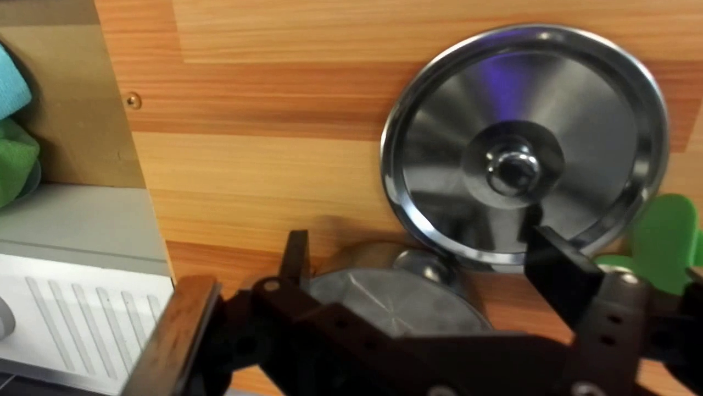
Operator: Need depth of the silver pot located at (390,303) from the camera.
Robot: 15.6 cm
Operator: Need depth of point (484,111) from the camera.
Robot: 14.8 cm
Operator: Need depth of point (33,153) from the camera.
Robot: 31.6 cm
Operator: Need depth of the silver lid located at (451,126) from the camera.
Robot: 15.3 cm
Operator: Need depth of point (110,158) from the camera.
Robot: 33.2 cm
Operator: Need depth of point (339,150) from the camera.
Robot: 17.0 cm
